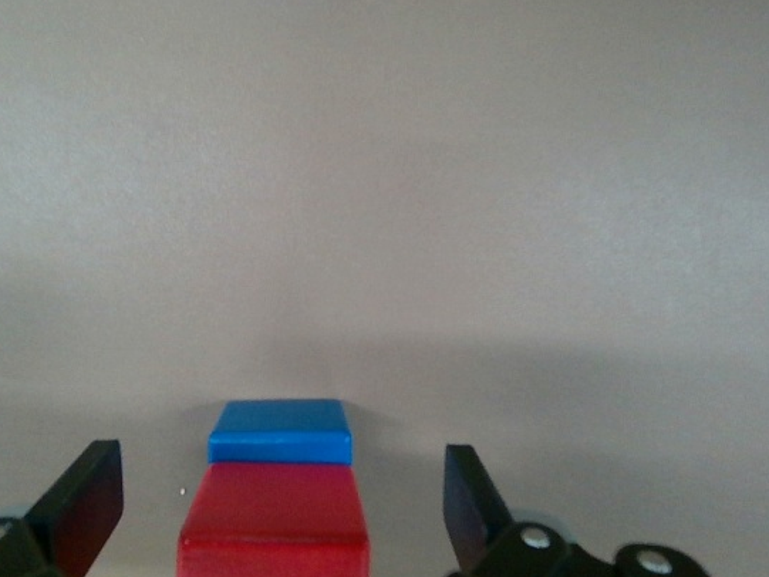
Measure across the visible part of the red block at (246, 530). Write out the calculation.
Actual size ≈ 4.9 cm
Endpoints: (182, 530), (366, 530)
Size in the image = 366 - 182 = 184 px
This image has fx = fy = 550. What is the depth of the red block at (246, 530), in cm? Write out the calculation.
Distance = focal length * actual size / size in the image = 550 * 4.9 / 184 = 14.6 cm
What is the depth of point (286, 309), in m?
0.236
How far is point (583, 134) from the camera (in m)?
0.240
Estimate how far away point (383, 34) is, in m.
0.237
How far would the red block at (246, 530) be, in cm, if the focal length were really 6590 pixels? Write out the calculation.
Distance = focal length * actual size / size in the image = 6590 * 4.9 / 184 = 175.5 cm
